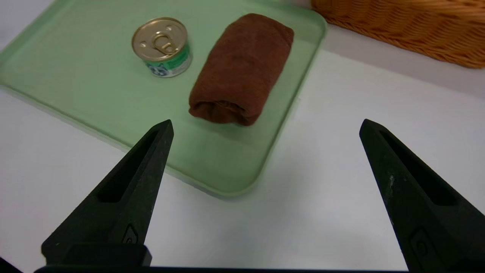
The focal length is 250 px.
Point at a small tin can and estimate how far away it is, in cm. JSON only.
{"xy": [160, 46], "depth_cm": 28.4}
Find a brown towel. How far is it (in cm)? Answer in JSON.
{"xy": [248, 55], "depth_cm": 23.9}
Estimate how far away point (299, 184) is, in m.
0.250
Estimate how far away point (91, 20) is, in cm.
35.3
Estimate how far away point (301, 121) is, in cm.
27.7
